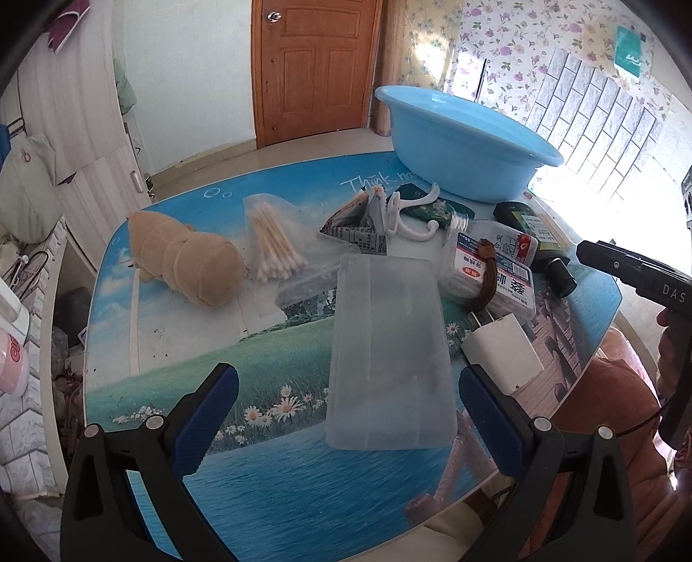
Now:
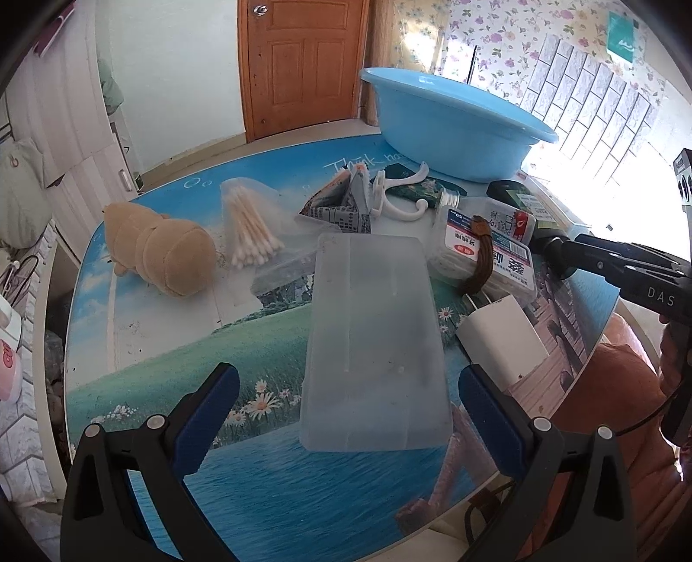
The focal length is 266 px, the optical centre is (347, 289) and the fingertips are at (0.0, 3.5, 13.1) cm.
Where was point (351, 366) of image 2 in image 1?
[372, 374]
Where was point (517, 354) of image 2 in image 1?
[515, 367]
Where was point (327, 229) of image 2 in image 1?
[347, 248]
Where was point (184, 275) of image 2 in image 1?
[216, 288]
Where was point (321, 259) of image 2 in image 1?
[343, 277]
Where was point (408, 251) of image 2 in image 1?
[421, 272]
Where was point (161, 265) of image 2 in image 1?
[194, 277]
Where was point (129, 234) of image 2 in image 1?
[156, 244]
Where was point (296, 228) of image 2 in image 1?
[318, 246]
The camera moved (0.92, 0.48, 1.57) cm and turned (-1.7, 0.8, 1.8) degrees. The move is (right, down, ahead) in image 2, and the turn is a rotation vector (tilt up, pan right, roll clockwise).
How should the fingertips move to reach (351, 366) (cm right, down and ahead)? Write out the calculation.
In image 1: (372, 374)
Lens distortion: small
Without the rotation = (372, 374) rotated by (1.7, -0.8, -1.8) degrees = (371, 365)
Shift in x = 371 − 351 = 20 px
Pixels from centre = 371 − 347 = 24 px
Depth = (focal length × move right − pixels from centre × move ahead) ÷ shift = (266 × 0.92 − 24 × 1.57) ÷ 20 = (244.72 − 37.68) ÷ 20 = 207.04 ÷ 20 = 10.4 cm
Right of the camera = (x − centre x) × depth ÷ focal length = (351 − 347) × 10.4 ÷ 266 = 0.2 cm
Down from the camera = (y − centre y) × depth ÷ focal length = (366 − 289) × 10.4 ÷ 266 = 3.0 cm
Offset = (right, down, depth) − fingertips = (0.2, 3.0, 10.4) − (0.0, 3.5, 13.1) = (0.2, -0.5, -2.7) cm
Between the fingers? maybe
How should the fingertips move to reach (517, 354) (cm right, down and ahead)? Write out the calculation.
In image 1: (515, 367)
Lens distortion: too large to triangulate
Depth ≈ 11.2 cm
Right of the camera ≈ 8.6 cm
Down from the camera ≈ 3.3 cm
Offset = (right, down, depth) − fingertips = (8.6, 3.3, 11.2) − (0.0, 3.5, 13.1) = (8.6, -0.2, -1.9) cm
Between the fingers? no
